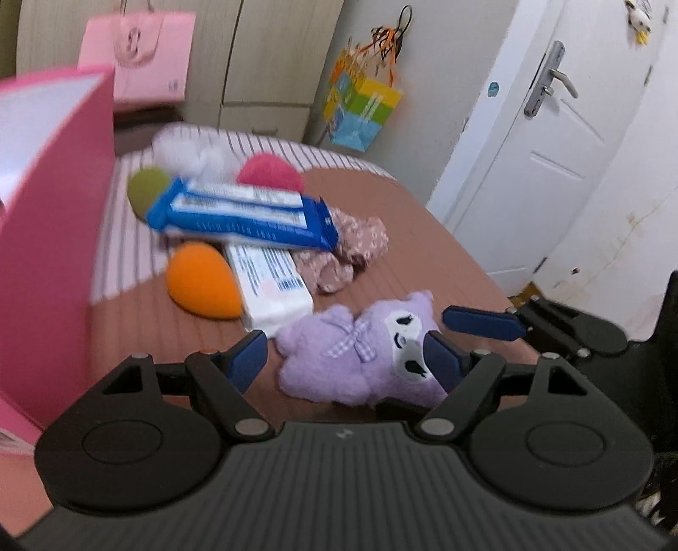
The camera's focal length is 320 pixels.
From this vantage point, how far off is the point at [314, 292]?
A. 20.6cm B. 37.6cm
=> A.
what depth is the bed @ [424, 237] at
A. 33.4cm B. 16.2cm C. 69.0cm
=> A.
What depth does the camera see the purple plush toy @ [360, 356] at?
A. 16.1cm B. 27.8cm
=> A.
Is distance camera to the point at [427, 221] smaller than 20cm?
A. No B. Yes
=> A.
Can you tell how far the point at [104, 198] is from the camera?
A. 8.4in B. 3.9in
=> A.
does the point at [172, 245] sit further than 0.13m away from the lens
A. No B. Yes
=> B.
